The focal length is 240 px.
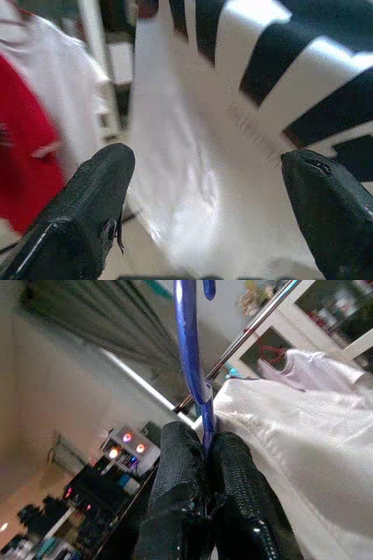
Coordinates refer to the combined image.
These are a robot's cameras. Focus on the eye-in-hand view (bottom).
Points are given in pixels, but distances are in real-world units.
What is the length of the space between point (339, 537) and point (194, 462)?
0.083 metres

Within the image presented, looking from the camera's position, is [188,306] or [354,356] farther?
[354,356]

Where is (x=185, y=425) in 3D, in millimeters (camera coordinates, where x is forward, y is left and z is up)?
(90, 0, -3)

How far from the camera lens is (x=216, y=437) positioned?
8.3cm

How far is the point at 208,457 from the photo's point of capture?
0.257ft

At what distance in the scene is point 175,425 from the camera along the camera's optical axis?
0.088 metres

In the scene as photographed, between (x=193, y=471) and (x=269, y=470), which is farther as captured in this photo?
(x=269, y=470)

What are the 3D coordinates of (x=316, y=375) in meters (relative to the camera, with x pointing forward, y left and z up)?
(0.633, -0.355, 0.113)

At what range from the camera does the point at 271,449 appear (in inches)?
4.33

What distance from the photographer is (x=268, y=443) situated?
0.366 ft

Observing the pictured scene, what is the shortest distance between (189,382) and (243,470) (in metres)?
0.028

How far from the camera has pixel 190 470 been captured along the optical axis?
6.4 cm

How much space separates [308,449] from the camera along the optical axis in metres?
0.113

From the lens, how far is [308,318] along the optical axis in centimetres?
100.2

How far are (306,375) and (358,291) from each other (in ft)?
1.869

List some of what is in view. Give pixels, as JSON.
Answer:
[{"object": "stiff blue hanger", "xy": [187, 344]}]

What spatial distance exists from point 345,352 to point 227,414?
1.155m

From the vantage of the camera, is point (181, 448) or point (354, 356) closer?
point (181, 448)
